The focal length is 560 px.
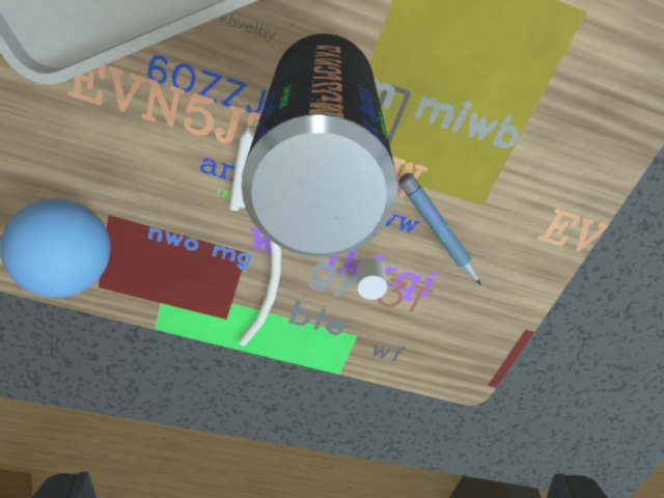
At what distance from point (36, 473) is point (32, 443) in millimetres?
131

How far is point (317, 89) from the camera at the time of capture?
199 millimetres

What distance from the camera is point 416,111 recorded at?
0.308 m

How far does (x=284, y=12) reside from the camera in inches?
11.05

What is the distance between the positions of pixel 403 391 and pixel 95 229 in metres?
0.248

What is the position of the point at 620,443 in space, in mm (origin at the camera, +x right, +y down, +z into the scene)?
(236, 159, 456)

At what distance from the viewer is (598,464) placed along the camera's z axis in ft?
1.541

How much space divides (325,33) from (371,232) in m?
0.135

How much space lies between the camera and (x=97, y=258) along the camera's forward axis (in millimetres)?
313

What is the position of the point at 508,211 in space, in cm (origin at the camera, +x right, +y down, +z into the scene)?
(10.8, -2.3, 34.1)

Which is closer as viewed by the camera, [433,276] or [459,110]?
[459,110]

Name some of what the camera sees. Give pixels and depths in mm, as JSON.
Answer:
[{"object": "pen", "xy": [437, 223], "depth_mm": 334}, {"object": "can", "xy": [321, 151], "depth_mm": 178}, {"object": "cylinder", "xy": [370, 278], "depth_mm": 341}, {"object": "ball", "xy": [55, 248], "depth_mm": 296}]

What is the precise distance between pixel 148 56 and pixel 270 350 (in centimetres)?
21.1

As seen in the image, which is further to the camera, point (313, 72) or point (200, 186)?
point (200, 186)

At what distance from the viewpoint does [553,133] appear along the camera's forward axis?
31.4cm

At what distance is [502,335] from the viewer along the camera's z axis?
394mm

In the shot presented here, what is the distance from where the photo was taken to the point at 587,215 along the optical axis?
342 mm
